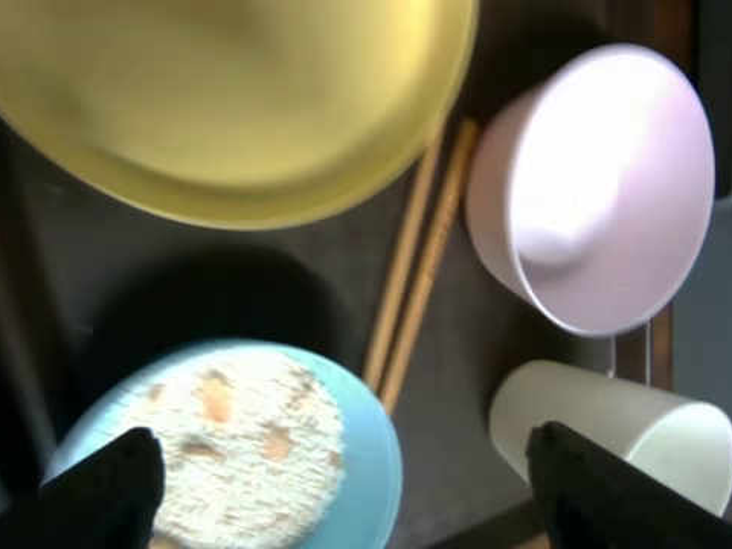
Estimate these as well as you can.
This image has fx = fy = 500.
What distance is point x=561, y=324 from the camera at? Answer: 21.1 cm
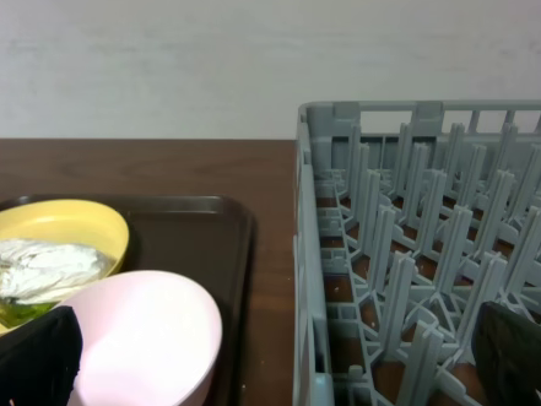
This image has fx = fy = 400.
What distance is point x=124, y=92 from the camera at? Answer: 58.0 cm
